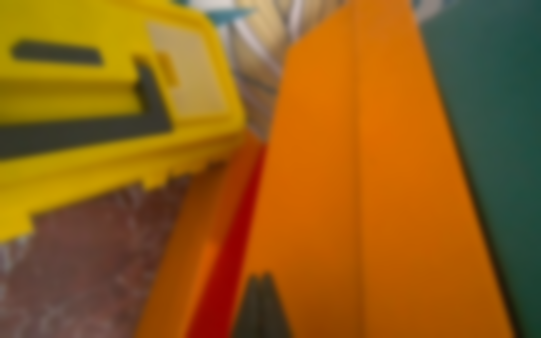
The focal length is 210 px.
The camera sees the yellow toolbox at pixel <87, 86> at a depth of 0.150m.
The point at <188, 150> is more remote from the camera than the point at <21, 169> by 0.106m.
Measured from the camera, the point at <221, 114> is 0.241m away.
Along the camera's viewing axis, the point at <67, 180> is 0.139m out.
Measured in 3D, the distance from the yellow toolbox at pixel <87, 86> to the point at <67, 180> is 0.065m.
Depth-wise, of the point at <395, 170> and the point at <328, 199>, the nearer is the point at <395, 170>.
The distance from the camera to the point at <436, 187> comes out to 0.092m.
